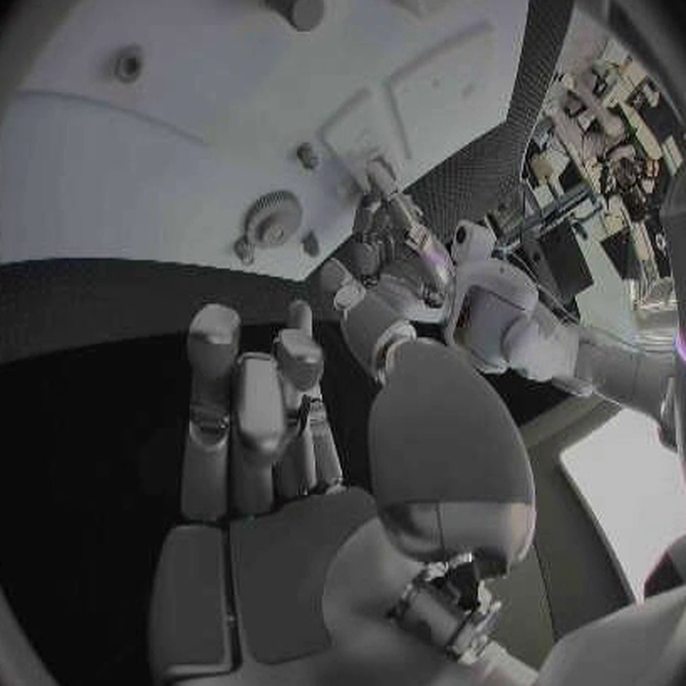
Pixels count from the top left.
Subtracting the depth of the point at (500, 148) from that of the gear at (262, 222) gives -82 mm.
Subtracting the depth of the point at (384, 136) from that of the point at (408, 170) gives 71 mm.
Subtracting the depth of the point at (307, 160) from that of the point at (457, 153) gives 99 mm.
